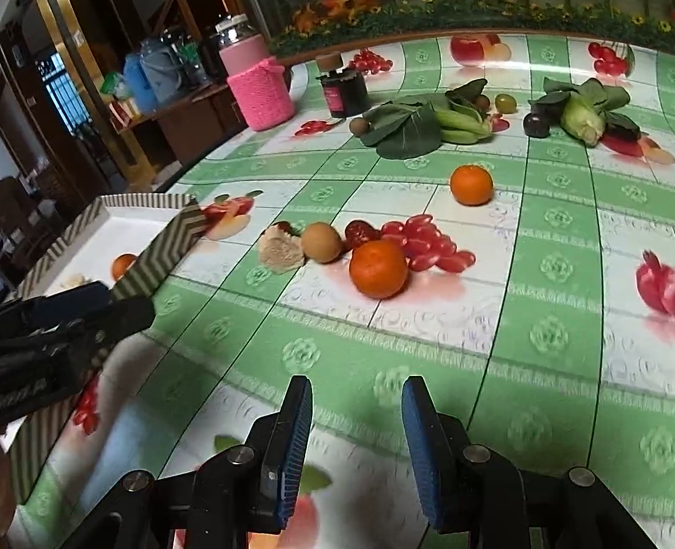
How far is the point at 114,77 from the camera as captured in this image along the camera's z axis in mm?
1413

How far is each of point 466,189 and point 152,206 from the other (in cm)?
32.2

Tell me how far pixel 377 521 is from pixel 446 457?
7.1cm

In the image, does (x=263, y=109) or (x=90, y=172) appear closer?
(x=263, y=109)

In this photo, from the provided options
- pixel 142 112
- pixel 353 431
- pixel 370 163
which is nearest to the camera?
pixel 353 431

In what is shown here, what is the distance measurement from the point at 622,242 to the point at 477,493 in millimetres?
204

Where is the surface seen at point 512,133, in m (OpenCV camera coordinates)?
(0.173, -0.144, 0.304)

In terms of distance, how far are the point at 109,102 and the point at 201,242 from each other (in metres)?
1.988

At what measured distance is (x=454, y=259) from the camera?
206 mm

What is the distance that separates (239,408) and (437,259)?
0.145 m

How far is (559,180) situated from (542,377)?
175 mm

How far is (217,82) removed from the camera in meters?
1.338

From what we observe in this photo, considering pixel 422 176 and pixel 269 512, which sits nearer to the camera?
pixel 269 512

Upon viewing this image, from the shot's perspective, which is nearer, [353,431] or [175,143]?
[353,431]

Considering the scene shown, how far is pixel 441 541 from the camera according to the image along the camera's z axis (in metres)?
0.103

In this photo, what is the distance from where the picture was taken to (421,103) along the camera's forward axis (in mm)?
324

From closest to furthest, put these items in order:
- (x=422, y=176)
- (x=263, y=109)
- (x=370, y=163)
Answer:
1. (x=422, y=176)
2. (x=370, y=163)
3. (x=263, y=109)

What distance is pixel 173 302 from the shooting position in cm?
26.2

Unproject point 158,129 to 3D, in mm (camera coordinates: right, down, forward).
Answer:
(-1081, -892, 1819)

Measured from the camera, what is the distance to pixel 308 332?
201mm

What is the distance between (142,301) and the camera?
0.157 meters

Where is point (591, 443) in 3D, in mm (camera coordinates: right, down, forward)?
(108, 70, 109)

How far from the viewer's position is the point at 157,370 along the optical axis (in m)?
0.212
